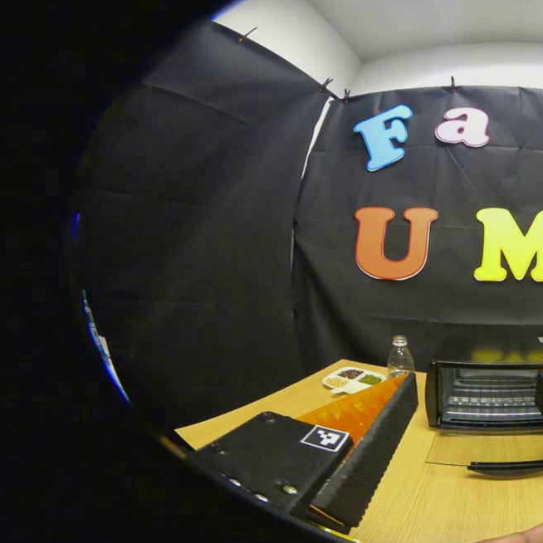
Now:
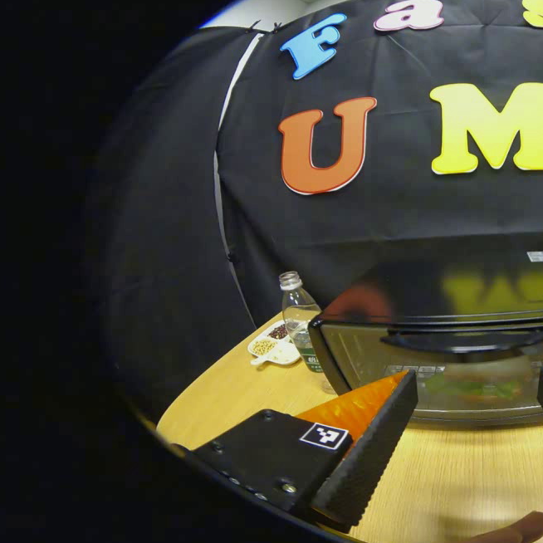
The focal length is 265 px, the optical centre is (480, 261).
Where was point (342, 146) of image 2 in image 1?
[409, 247]
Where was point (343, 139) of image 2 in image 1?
[410, 240]
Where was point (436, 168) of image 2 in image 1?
[477, 275]
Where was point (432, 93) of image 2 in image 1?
[478, 214]
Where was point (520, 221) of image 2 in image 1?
[532, 316]
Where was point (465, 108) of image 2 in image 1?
[500, 231]
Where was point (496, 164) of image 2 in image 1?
[518, 276]
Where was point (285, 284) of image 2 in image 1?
[396, 343]
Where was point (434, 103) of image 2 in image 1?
[479, 223]
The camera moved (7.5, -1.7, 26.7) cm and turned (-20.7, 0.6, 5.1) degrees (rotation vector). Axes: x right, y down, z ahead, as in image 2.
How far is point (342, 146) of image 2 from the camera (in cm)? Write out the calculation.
Match in image 1: (409, 247)
Lens distortion: too large to triangulate
Estimated depth ≈ 54.5 cm
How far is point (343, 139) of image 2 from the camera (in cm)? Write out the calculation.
Match in image 1: (410, 240)
Lens distortion: too large to triangulate
Estimated depth ≈ 53.9 cm
